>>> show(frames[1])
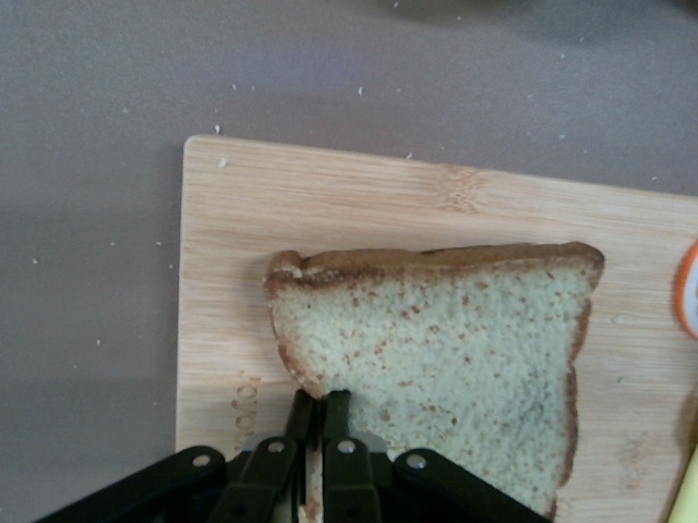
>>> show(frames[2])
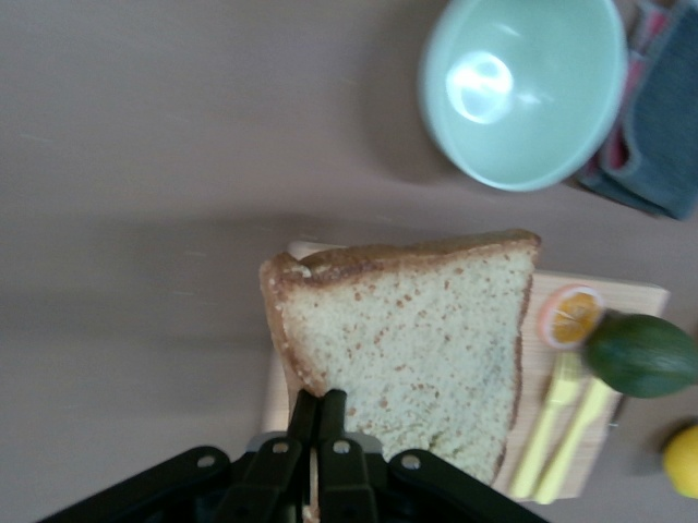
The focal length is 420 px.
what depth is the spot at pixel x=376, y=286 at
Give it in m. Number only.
0.16
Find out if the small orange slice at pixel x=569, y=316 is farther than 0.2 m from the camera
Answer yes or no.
Yes
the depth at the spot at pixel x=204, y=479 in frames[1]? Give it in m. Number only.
0.10
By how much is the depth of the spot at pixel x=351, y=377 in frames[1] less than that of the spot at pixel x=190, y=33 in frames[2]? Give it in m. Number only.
0.08
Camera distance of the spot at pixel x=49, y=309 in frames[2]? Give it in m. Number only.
0.27
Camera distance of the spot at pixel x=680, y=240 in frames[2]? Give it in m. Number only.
0.37
